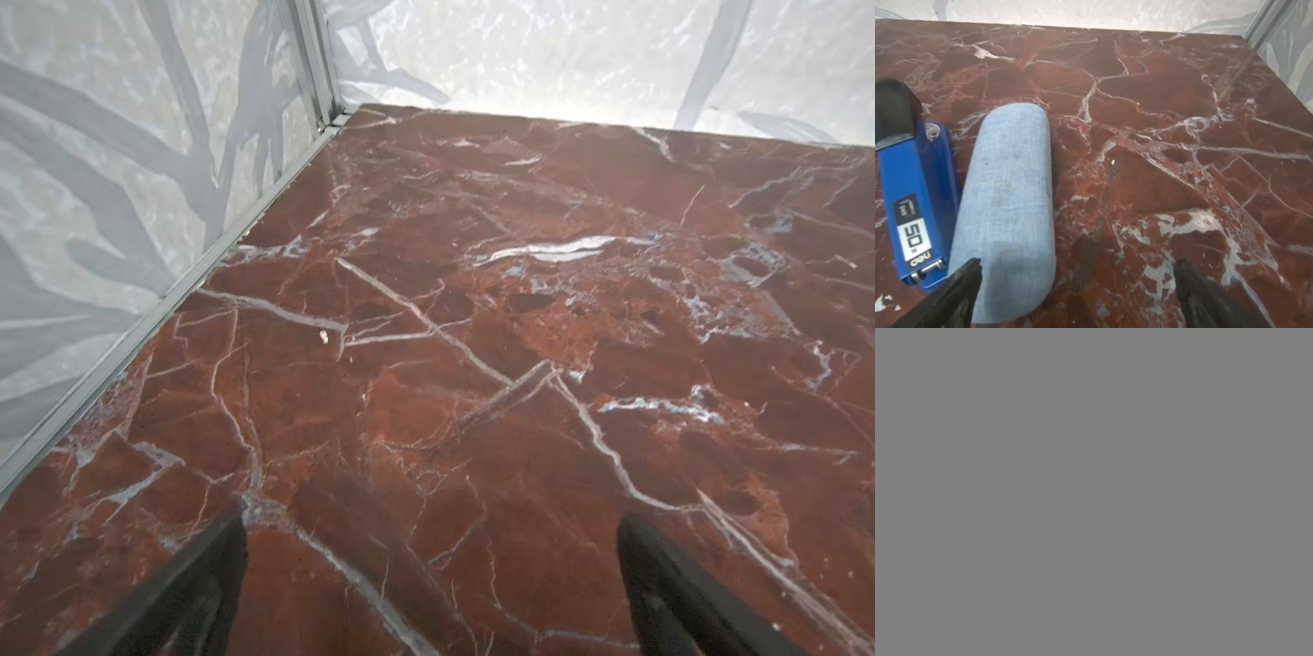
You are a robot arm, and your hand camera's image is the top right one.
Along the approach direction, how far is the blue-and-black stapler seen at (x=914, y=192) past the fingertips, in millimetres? 39 millimetres.
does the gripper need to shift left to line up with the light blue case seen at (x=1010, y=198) Yes.
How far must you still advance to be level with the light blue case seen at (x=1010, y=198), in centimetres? 4.1 centimetres.
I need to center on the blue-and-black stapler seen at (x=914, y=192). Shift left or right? Left.
